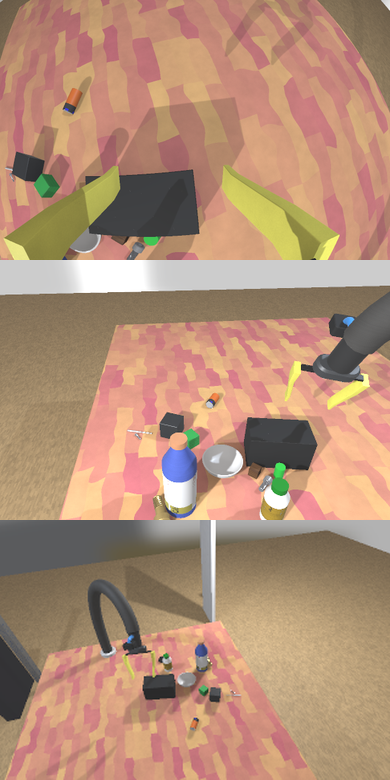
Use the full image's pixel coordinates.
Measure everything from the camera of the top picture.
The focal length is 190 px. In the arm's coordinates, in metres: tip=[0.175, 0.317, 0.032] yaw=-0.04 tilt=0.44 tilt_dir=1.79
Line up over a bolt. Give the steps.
Bolt: pixel (135, 251)
Spot straight below the gripper: (177, 179)
Error right in the image ~ -0.075 m
Error up in the image ~ -0.124 m
Image right, in the arm's axes = (cos(yaw), sin(yaw)) = (cos(-0.04), sin(-0.04)) = (0.999, -0.040)
Image up, in the arm's axes = (-sin(yaw), cos(yaw)) = (0.040, 0.999)
Move = error right * image right + error up * image up = -0.075 * (0.999, -0.040) + (-0.124) * (0.040, 0.999) = (-0.080, -0.121) m
Goal = tip + move = (0.175, 0.317) + (-0.080, -0.121) = (0.095, 0.196) m
Distance to move = sqrt((-0.080)**2 + (-0.121)**2) = 0.145 m
Lined up before moving (within 0.02 m)? 0.145 >= 0.02, so no
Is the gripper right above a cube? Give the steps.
Cube: pixel (27, 167)
Spot straight below the gripper: (177, 179)
Error right in the image ~ -0.295 m
Error up in the image ~ 0.002 m
Image right, in the arm's axes = (cos(yaw), sin(yaw)) = (cos(-0.04), sin(-0.04)) = (0.999, -0.040)
Image up, in the arm's axes = (-sin(yaw), cos(yaw)) = (0.040, 0.999)
Move = error right * image right + error up * image up = -0.295 * (0.999, -0.040) + 0.002 * (0.040, 0.999) = (-0.295, 0.014) m
Goal = tip + move = (0.175, 0.317) + (-0.295, 0.014) = (-0.120, 0.331) m
Distance to move = sqrt((-0.295)**2 + 0.014**2) = 0.295 m
Lined up (within 0.02 m)? 0.295 >= 0.02, so no
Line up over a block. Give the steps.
Block: pixel (46, 186)
Spot straight below the gripper: (177, 179)
Error right in the image ~ -0.250 m
Error up in the image ~ -0.028 m
Image right, in the arm's axes = (cos(yaw), sin(yaw)) = (cos(-0.04), sin(-0.04)) = (0.999, -0.040)
Image up, in the arm's axes = (-sin(yaw), cos(yaw)) = (0.040, 0.999)
Move = error right * image right + error up * image up = -0.250 * (0.999, -0.040) + (-0.028) * (0.040, 0.999) = (-0.251, -0.018) m
Goal = tip + move = (0.175, 0.317) + (-0.251, -0.018) = (-0.076, 0.299) m
Distance to move = sqrt((-0.251)**2 + (-0.018)**2) = 0.252 m
Lined up before moving (within 0.02 m)? 0.252 >= 0.02, so no
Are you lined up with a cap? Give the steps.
Cap: pixel (151, 240)
Spot straight below the gripper: (177, 179)
Error right in the image ~ -0.045 m
Error up in the image ~ -0.099 m
Image right, in the arm's axes = (cos(yaw), sin(yaw)) = (cos(-0.04), sin(-0.04)) = (0.999, -0.040)
Image up, in the arm's axes = (-sin(yaw), cos(yaw)) = (0.040, 0.999)
Move = error right * image right + error up * image up = -0.045 * (0.999, -0.040) + (-0.099) * (0.040, 0.999) = (-0.049, -0.097) m
Goal = tip + move = (0.175, 0.317) + (-0.049, -0.097) = (0.126, 0.220) m
Distance to move = sqrt((-0.049)**2 + (-0.097)**2) = 0.109 m
Lined up (within 0.02 m)? 0.109 >= 0.02, so no
